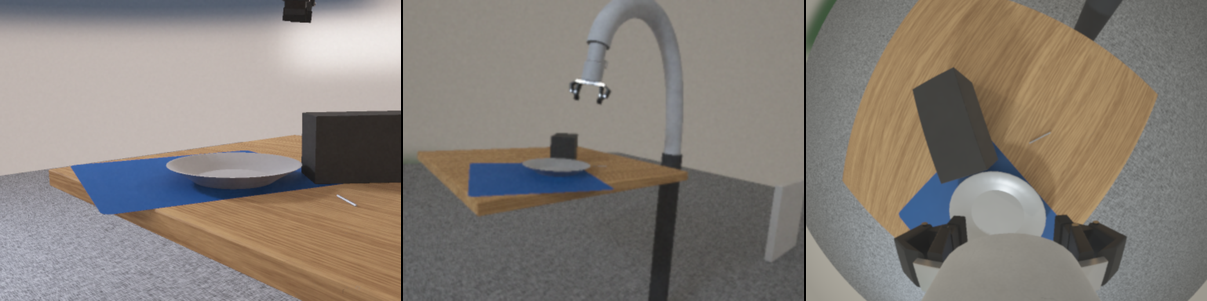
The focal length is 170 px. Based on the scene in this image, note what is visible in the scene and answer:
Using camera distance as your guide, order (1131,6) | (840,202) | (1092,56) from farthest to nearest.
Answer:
(840,202), (1131,6), (1092,56)

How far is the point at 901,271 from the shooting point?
1463 mm

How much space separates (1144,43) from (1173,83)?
42.1 centimetres

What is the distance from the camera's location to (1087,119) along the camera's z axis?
307 millimetres

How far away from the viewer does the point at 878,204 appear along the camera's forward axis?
1.292 feet

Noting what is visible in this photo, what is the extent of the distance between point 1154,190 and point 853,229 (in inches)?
133.00

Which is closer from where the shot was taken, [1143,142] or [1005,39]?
[1005,39]

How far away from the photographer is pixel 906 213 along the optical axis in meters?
0.38

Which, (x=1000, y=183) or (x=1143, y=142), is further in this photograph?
(x=1143, y=142)

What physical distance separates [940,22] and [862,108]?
31.9cm

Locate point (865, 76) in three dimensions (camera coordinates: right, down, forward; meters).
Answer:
(-1.421, -0.748, 1.248)

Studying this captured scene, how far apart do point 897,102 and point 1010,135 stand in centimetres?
28.6

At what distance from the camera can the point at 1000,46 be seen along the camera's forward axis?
311 millimetres

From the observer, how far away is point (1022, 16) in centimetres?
29.7

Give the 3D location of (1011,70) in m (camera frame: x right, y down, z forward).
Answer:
(0.009, -0.155, 0.315)

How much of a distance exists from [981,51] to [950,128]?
0.620 feet

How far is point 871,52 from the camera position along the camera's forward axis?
1.22 m

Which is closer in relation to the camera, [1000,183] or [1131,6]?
[1000,183]

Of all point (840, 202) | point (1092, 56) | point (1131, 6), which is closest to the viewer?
point (1092, 56)

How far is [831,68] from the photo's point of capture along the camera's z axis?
1327 millimetres

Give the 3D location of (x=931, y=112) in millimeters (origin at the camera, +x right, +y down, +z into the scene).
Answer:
(-114, -57, 244)

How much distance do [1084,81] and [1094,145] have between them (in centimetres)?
12.5

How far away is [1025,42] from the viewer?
0.30 meters
